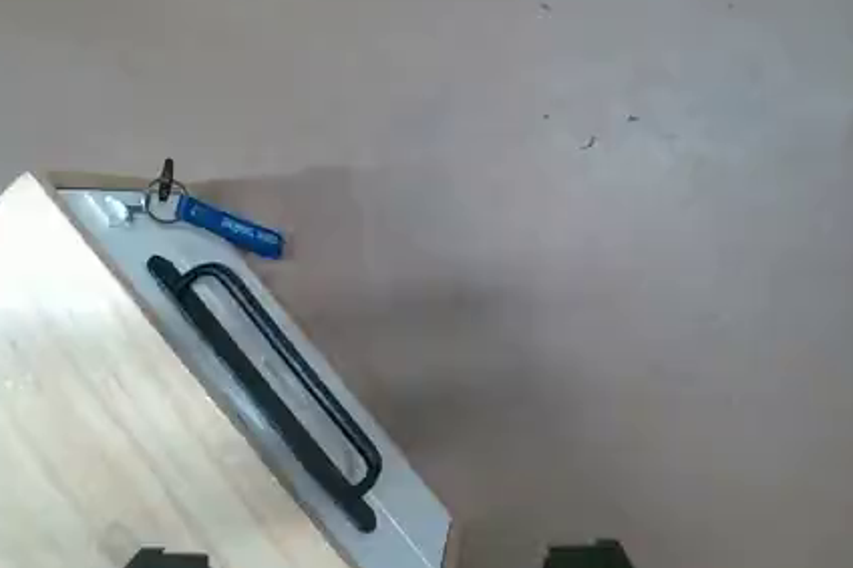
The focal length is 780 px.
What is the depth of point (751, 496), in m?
0.594
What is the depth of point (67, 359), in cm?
41.2
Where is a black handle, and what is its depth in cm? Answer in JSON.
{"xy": [349, 494], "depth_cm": 45.3}
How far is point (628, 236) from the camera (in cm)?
57.8
